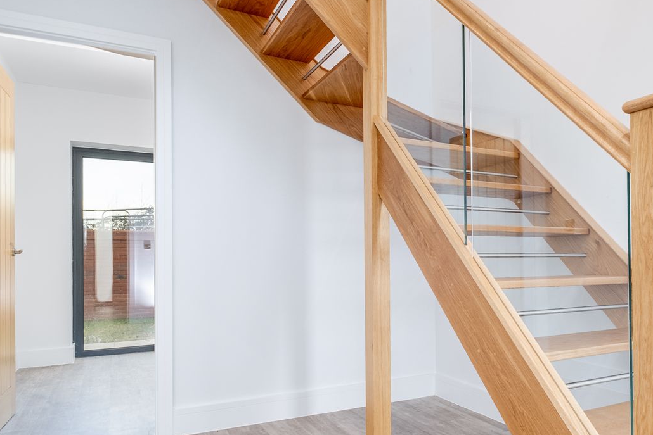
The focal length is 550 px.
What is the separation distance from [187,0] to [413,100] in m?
1.52

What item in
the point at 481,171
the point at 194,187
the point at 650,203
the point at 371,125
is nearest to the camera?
the point at 650,203

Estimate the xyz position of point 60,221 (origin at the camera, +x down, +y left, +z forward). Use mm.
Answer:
(63, 2299, 5478)

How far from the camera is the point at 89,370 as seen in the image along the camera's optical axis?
16.3 feet

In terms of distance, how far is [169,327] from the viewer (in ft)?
9.80

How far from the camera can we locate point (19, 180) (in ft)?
17.5

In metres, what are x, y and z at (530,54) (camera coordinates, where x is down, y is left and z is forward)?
(-0.47, -0.59, 1.55)

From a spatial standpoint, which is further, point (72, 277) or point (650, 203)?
point (72, 277)

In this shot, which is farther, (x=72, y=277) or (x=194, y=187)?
(x=72, y=277)

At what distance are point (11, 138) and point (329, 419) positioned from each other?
8.34 ft

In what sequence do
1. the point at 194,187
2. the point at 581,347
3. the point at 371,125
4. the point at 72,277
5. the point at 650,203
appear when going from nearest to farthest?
1. the point at 650,203
2. the point at 581,347
3. the point at 371,125
4. the point at 194,187
5. the point at 72,277

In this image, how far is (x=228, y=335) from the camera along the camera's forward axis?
3111 millimetres

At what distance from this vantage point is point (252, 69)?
10.7ft

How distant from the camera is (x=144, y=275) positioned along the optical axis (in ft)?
19.5

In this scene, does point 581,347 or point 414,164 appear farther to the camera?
point 414,164

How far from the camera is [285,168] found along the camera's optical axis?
10.8 feet

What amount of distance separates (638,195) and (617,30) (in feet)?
4.66

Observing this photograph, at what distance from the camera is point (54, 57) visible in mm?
4651

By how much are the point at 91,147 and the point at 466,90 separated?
4587 mm

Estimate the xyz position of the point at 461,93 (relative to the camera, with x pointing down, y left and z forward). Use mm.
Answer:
(-445, -490, 1970)

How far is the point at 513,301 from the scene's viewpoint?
1667 mm

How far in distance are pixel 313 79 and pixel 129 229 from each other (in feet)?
11.3

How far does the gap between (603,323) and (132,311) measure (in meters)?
5.17
